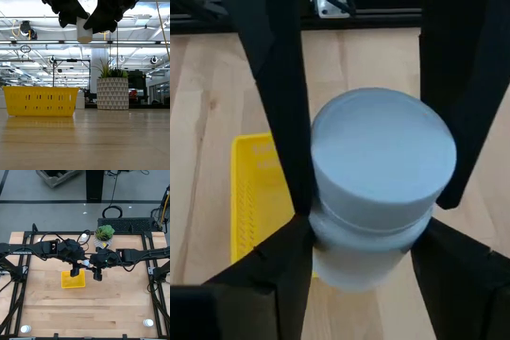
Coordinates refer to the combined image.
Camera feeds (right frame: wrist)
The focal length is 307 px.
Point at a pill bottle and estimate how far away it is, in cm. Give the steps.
Pixel: (380, 184)
Edge pixels: (316, 188), (442, 191)
Span in pixels = √((442 − 316)² + (191 − 188)²) = 126 px
Actual span ≈ 2.9 cm
Depth = focal length × actual span ÷ span in pixels = 307 × 2.9 ÷ 126 = 7.1 cm
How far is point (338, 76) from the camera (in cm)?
44.5
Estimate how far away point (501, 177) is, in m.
0.37
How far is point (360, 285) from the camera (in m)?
0.11
